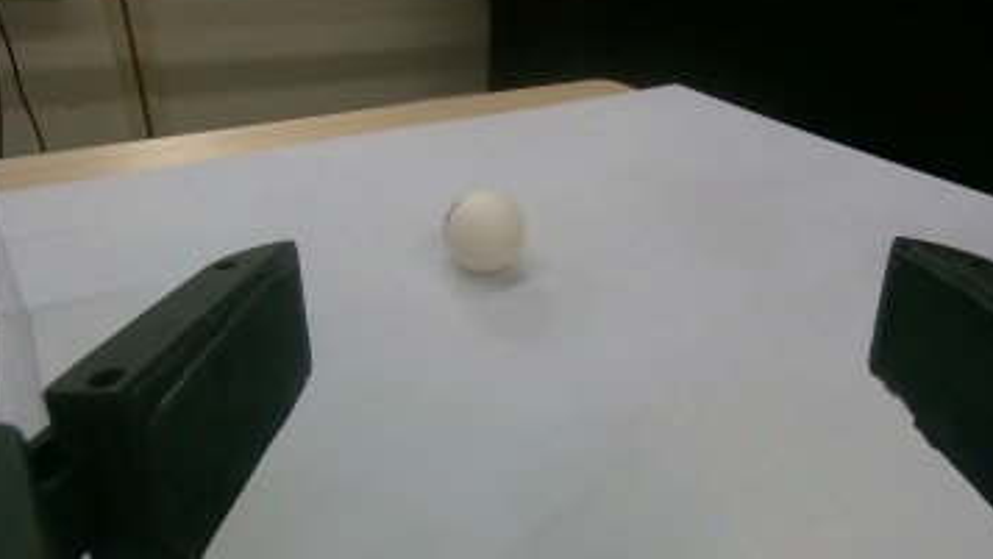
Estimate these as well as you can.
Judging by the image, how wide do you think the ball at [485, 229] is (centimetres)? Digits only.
3.8

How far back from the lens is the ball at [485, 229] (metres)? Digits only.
0.281

